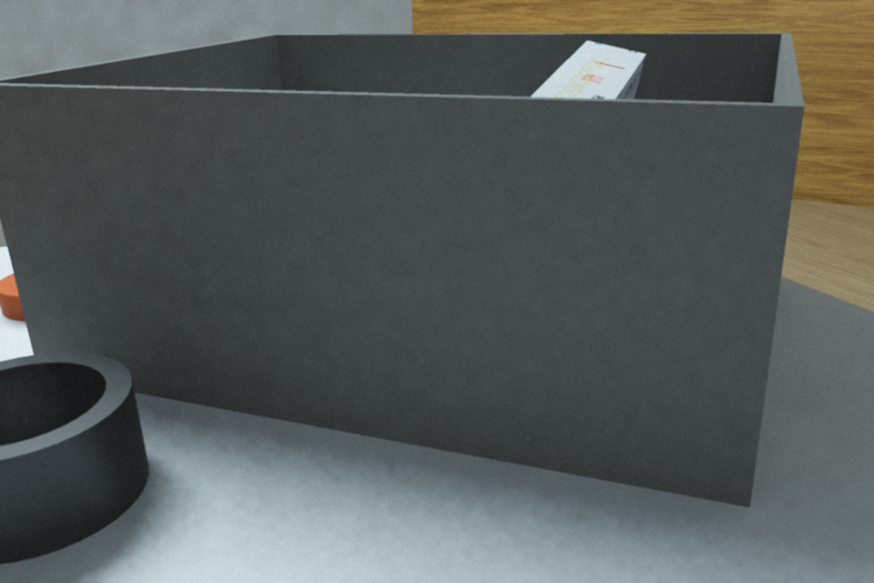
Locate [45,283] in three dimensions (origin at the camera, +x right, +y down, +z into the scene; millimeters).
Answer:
(-220, -4, 455)

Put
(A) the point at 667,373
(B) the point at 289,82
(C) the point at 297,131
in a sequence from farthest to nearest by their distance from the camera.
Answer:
(B) the point at 289,82 > (C) the point at 297,131 > (A) the point at 667,373

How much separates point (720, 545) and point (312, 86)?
19.54 inches

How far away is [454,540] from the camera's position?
1.097ft

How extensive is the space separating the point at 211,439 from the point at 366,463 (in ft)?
0.277

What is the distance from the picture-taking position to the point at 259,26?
1019 millimetres

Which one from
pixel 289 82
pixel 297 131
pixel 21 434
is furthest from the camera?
pixel 289 82

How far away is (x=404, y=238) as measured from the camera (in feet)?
1.186

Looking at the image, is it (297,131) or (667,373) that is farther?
(297,131)

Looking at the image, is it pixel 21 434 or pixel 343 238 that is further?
pixel 21 434

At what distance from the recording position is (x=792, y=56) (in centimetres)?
41.9

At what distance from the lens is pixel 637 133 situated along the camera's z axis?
30.8cm

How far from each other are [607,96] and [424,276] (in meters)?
0.147

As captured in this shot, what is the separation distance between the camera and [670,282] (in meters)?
0.325

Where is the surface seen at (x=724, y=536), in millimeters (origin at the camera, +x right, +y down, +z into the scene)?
(117, 100, 332)

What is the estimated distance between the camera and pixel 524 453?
14.96 inches

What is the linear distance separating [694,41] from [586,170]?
0.969ft

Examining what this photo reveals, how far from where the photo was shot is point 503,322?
0.359 meters

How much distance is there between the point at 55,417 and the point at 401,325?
0.181m

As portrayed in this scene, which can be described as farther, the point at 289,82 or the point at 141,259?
the point at 289,82

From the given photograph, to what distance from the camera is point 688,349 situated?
33.2 centimetres

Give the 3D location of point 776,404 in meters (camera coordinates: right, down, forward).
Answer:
(0.179, 0.059, 0.427)

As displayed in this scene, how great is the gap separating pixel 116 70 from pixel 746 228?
39.6 cm
